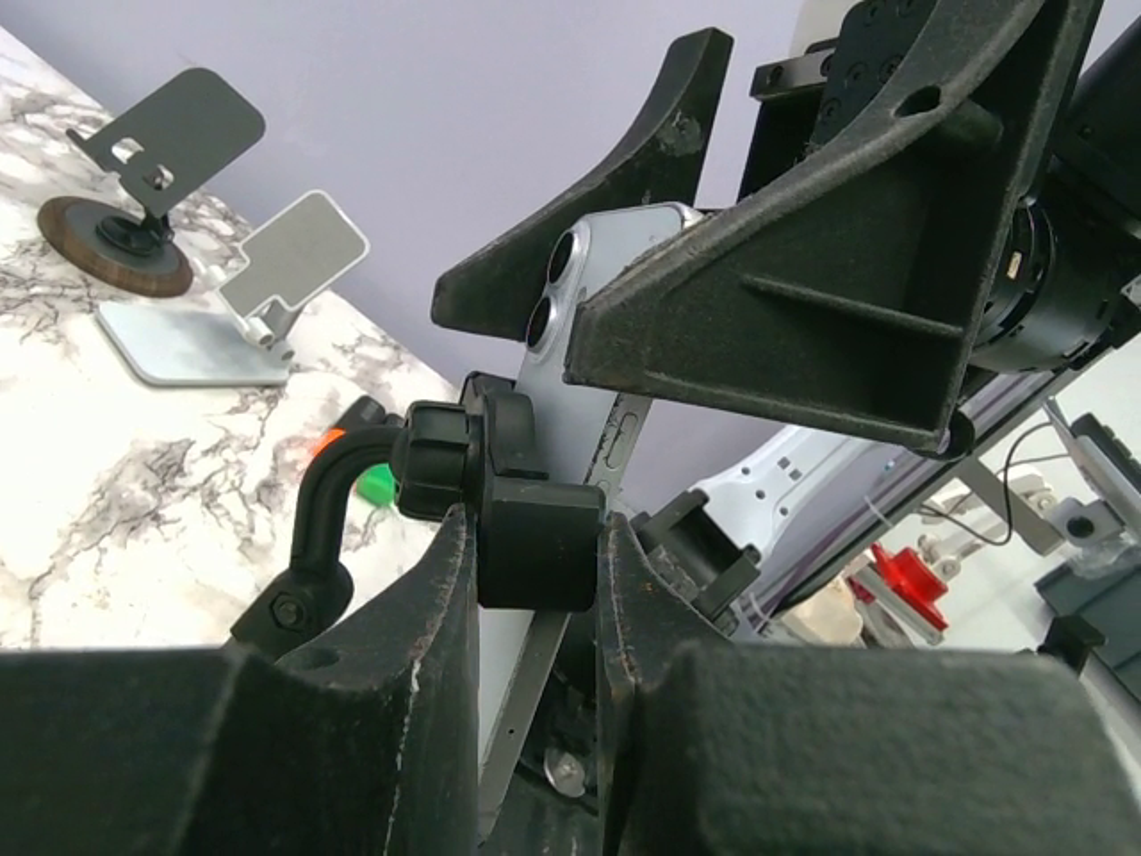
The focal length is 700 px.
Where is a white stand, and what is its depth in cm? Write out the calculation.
Location: (311, 245)
Edge pixels: (135, 374), (368, 249)
Span in the image = √((368 - 135)² + (374 - 249)²) = 264 px
Actual span ≈ 15.4 cm
Depth = focal length · actual span / span in the image = 700 · 15.4 / 264 = 40.8 cm
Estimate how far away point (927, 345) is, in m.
0.14
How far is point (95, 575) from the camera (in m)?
0.30
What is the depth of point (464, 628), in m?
0.10
